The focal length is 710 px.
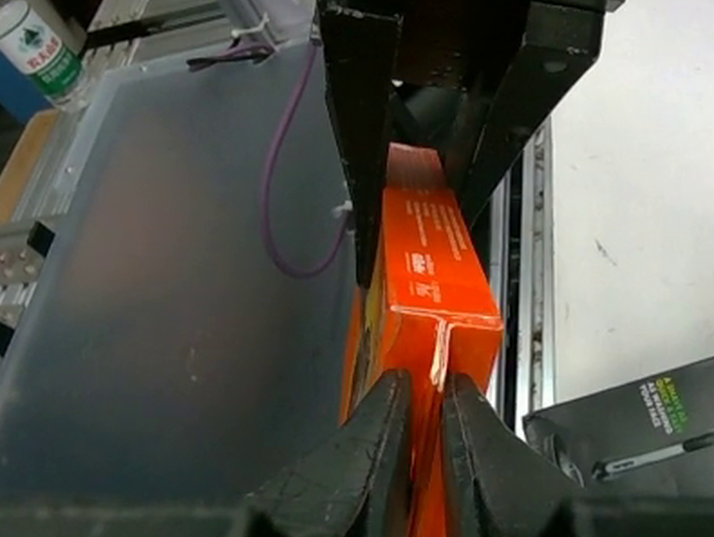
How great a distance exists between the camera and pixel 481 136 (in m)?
0.21

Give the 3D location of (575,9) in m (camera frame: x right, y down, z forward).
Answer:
(0.056, -0.066, 0.177)

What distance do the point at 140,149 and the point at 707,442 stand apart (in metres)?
0.68

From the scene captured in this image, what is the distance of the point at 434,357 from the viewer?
144mm

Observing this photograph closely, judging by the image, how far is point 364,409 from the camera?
0.378 ft

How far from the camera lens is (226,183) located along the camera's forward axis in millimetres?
751

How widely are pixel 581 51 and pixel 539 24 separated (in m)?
0.01

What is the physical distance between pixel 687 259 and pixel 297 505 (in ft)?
1.63

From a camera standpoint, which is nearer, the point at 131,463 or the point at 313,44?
the point at 131,463

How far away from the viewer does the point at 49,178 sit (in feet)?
2.86

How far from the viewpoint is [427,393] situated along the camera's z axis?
14.5cm

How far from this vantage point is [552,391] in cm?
49.2

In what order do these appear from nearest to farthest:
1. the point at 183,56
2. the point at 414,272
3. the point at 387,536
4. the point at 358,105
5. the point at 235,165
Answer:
the point at 387,536 → the point at 414,272 → the point at 358,105 → the point at 235,165 → the point at 183,56

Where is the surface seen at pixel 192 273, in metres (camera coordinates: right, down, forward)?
(-0.156, 0.006, 0.699)

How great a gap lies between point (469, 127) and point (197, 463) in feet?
1.44

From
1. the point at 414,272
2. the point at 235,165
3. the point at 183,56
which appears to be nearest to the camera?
the point at 414,272

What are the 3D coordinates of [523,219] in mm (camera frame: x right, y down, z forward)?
(138, -40, 581)

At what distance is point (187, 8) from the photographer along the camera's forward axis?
970 mm

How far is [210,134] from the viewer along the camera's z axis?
80.7 centimetres

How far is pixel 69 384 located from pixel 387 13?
1.970 feet

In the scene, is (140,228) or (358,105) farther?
(140,228)

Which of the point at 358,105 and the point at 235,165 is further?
the point at 235,165

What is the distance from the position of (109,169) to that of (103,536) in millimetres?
866
